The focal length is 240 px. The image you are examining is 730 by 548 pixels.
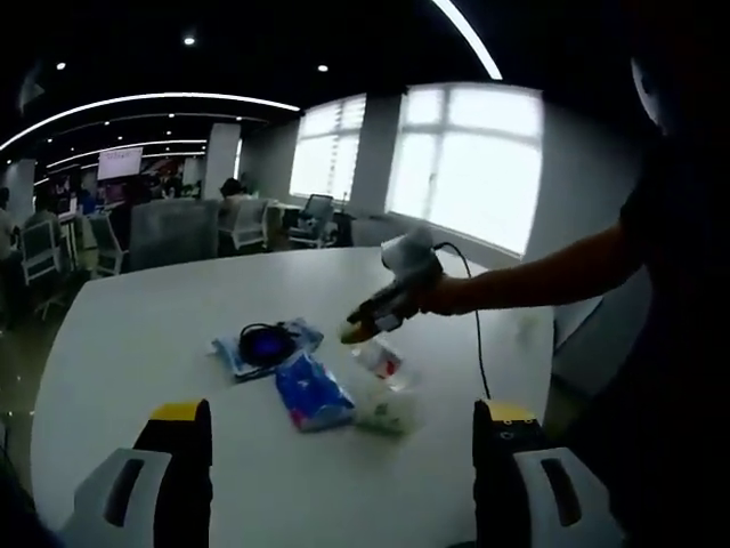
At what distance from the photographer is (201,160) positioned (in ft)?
14.214

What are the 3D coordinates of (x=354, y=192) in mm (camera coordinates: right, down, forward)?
(-16, -1294, 3017)

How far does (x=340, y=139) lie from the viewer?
3.066 metres

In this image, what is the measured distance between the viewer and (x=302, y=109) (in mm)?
3552

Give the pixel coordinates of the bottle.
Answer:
(382, 361)

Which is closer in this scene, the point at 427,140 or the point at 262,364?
the point at 262,364

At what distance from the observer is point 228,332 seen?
1.590 ft

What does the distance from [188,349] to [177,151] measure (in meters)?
6.280

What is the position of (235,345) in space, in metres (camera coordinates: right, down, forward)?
(-0.247, 0.112, 0.448)

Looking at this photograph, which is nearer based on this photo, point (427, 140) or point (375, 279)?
point (375, 279)

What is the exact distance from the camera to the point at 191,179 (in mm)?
4385

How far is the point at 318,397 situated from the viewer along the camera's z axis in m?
0.352

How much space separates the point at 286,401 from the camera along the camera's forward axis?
1.159ft

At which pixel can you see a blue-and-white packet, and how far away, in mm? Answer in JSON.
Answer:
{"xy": [234, 354], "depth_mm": 423}

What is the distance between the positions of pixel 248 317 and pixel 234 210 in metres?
2.464

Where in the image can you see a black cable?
[479,331]

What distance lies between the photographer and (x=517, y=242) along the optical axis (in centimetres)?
173.8

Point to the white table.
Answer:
[147, 343]

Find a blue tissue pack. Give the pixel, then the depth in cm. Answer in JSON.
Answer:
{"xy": [310, 393], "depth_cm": 36.2}

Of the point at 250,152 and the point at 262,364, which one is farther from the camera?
the point at 250,152

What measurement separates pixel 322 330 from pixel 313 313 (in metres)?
0.076

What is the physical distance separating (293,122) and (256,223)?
9.214ft
